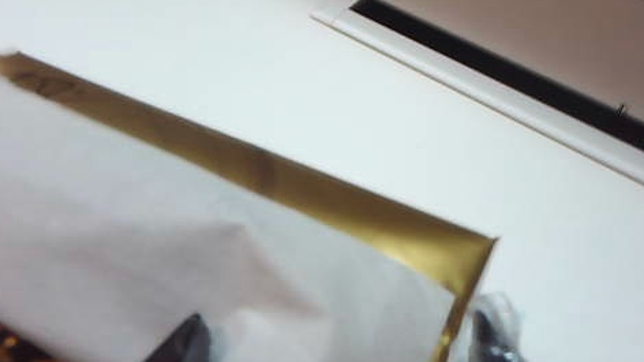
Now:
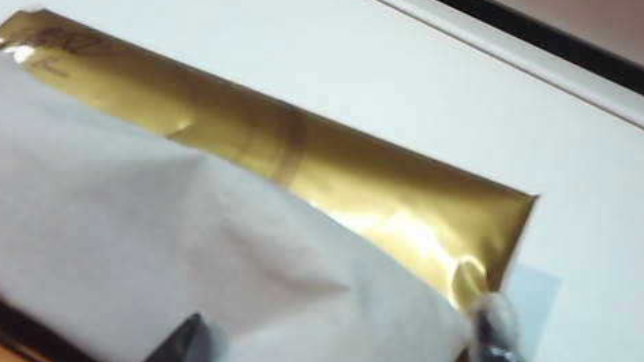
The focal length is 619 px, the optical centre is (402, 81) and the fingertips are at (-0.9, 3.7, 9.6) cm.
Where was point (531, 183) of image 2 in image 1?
[493, 221]
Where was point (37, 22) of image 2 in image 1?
[11, 66]
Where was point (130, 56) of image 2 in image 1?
[102, 101]
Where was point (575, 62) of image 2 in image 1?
[532, 95]
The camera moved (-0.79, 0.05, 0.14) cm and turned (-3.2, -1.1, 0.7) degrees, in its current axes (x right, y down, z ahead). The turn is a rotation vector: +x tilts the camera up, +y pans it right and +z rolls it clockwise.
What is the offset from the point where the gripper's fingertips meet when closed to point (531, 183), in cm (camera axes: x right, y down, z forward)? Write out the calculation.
In image 1: (493, 221)
Lens distortion: small
Corrected for the turn = (493, 221) rotated by (3.2, 1.1, -0.7) degrees = (506, 184)
Parallax in x = 506 - 531 = -25 px
Pixels from centre = 506 - 402 = 104 px
Depth = (focal length * move right - pixels from centre * move ahead) / parallax = (619 * (-0.79) - 104 * 0.14) / (-25) = (-489.01 - 14.56) / (-25) = -503.57 / (-25) = 20.1 cm
Right of the camera = (x - centre x) * depth / focal length = (531 - 402) * 20.1 / 619 = 4.2 cm
Down from the camera = (y - centre y) * depth / focal length = (183 - 81) * 20.1 / 619 = 3.3 cm
Offset = (right, down, depth) - fingertips = (4.2, 3.3, 20.1) - (-0.9, 3.7, 9.6) = (5.1, -0.4, 10.5) cm
Between the fingers? no
